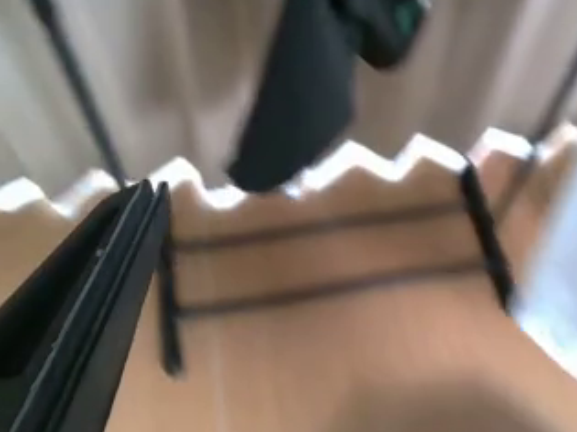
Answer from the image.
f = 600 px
Question: how far away is pixel (308, 114) from the camera in this shot
A. 120 cm
B. 38 cm
C. 67 cm
Answer: C

Question: Give me the range from the camera to pixel (211, 246).
A. 143 cm
B. 67 cm
Answer: A

Question: how far between pixel (204, 308) and pixel (28, 167)
A. 49 cm
B. 165 cm
C. 110 cm
D. 73 cm
Answer: A

Question: Distance of pixel (28, 167) from the lens?
A. 346 cm
B. 135 cm
C. 216 cm
D. 84 cm
Answer: B

Question: Check whether the distance from the camera to pixel (204, 308) exceeds 70 cm.
A. No
B. Yes
Answer: B

